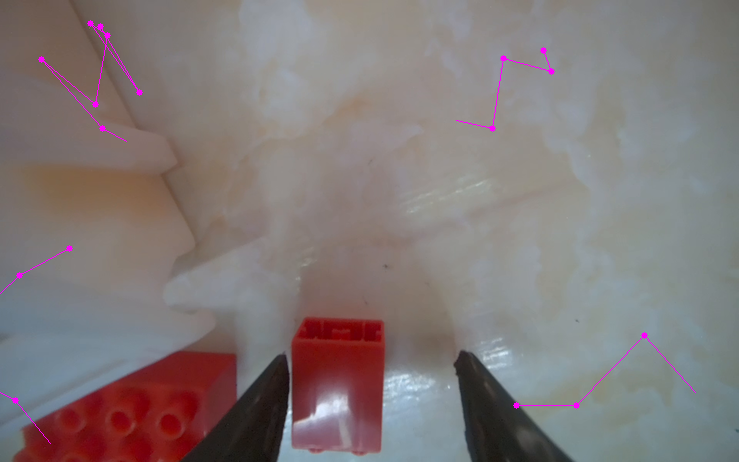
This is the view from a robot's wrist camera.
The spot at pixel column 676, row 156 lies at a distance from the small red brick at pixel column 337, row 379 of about 6 inches.
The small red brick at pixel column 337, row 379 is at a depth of 3 inches.
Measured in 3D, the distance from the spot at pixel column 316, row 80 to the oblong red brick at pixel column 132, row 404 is 5 inches.
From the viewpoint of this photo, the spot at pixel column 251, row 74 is 4 inches away.
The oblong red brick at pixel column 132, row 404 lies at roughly 3 inches from the camera.
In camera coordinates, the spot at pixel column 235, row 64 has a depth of 4 inches.
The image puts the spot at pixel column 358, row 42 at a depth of 4 inches.
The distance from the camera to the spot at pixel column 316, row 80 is 4 inches.
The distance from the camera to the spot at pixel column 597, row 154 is 4 inches.
